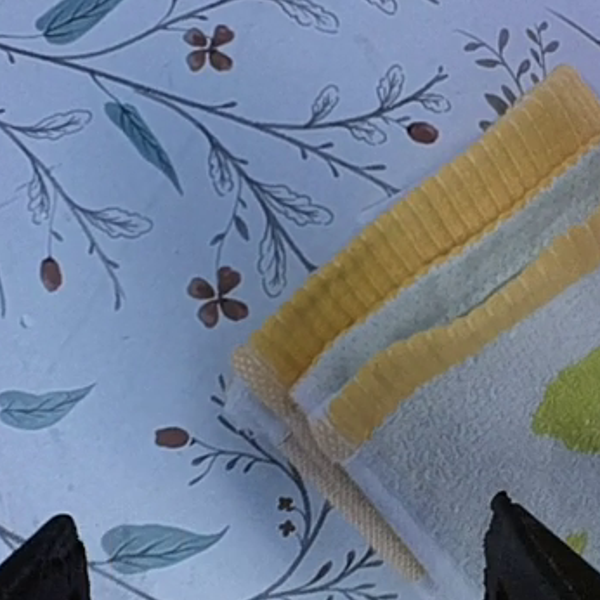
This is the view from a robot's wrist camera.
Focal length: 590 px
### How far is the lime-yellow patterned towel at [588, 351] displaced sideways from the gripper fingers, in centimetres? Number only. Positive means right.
7.1

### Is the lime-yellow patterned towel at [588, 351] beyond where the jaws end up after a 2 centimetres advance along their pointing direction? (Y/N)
Y.

